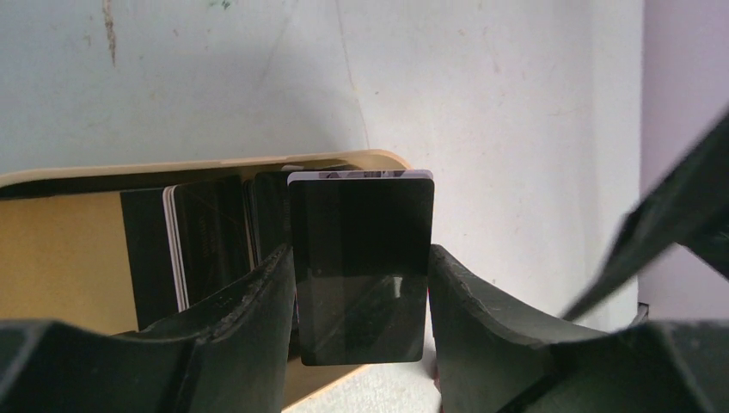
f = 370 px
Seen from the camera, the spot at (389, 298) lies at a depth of 151 mm.
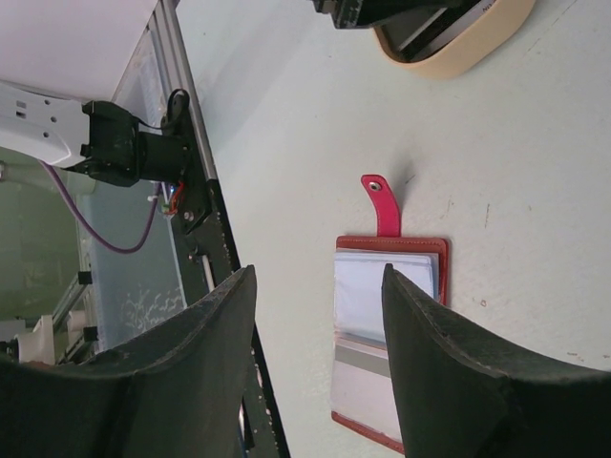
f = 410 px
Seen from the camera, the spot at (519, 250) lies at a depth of 249 mm.
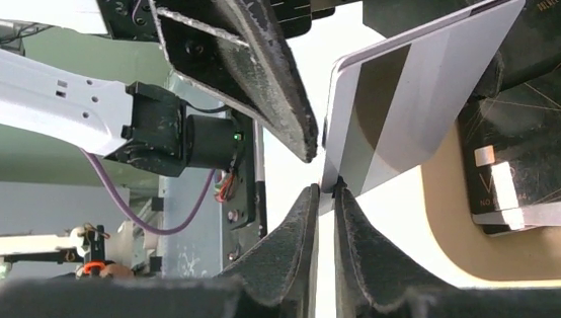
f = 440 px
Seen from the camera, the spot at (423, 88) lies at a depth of 120 mm.
